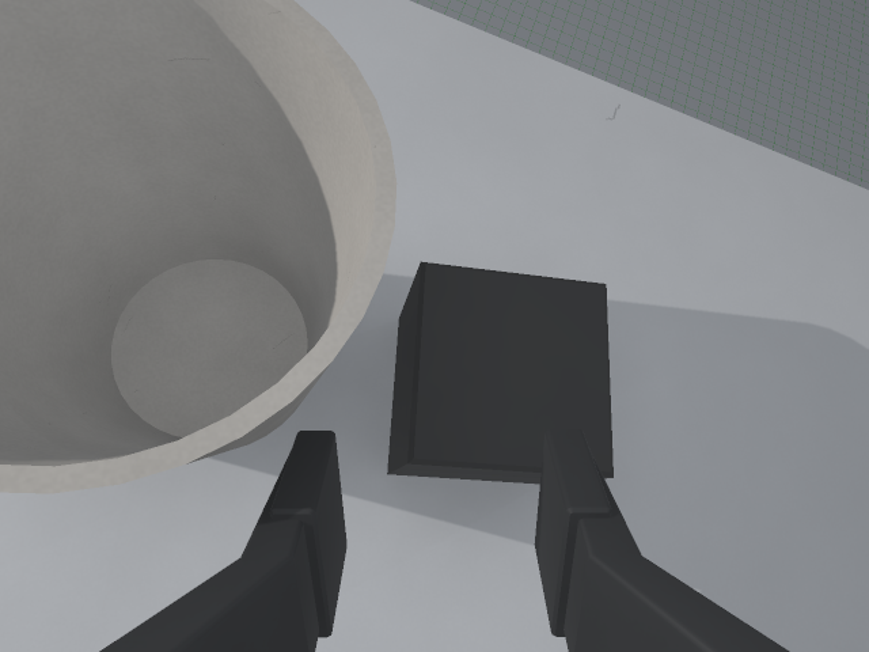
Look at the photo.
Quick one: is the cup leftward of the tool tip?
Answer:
yes
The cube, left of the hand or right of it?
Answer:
right
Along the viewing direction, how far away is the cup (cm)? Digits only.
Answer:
15.1
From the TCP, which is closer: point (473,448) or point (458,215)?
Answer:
point (473,448)
